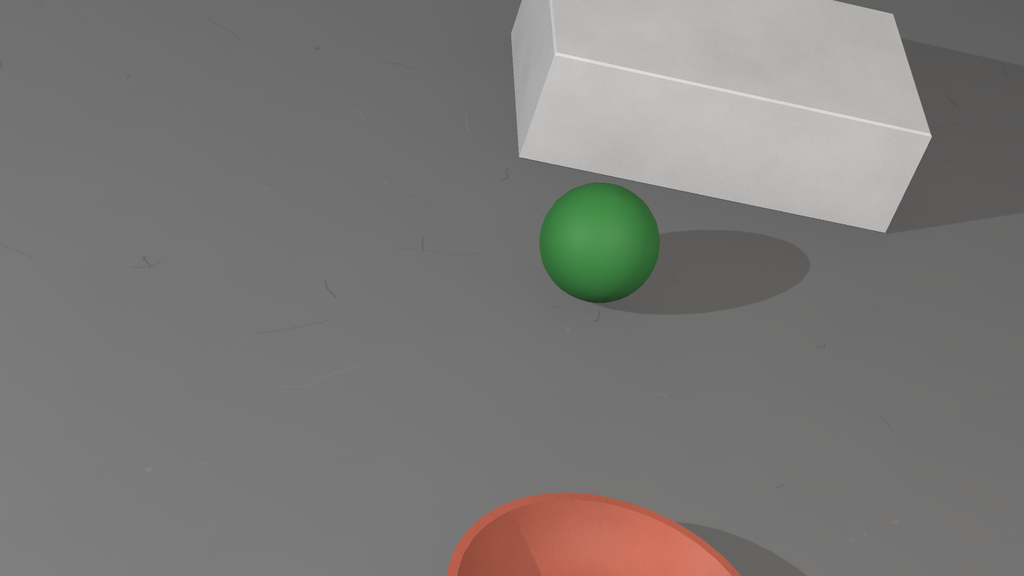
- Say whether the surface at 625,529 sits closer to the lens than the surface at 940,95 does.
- yes
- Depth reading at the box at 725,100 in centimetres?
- Around 83.8 centimeters.
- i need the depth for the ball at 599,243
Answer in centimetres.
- It's 76.6 centimeters away.
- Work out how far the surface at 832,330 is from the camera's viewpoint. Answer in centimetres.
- Somewhere near 82.2 centimeters.
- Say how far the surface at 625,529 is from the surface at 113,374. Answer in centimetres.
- Roughly 16.8 centimeters.
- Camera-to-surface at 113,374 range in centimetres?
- I'd say 69.8 centimeters.
